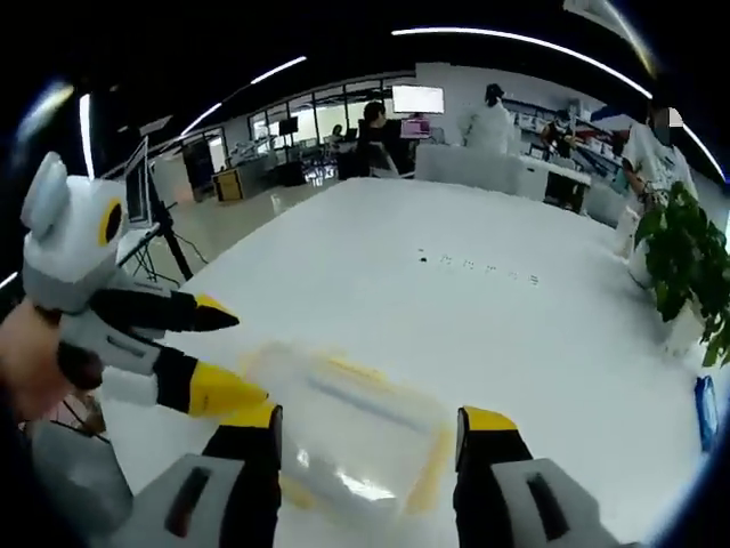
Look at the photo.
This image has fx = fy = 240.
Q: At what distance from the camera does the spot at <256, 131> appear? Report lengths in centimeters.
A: approx. 467.1 centimeters
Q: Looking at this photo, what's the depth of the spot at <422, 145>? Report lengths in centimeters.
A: approx. 84.2 centimeters
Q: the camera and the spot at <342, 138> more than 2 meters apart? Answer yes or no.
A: yes
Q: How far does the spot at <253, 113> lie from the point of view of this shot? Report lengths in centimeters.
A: approx. 440.4 centimeters
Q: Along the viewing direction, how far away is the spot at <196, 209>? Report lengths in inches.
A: approx. 177.4 inches
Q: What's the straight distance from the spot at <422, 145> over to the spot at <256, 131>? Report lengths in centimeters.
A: approx. 602.7 centimeters
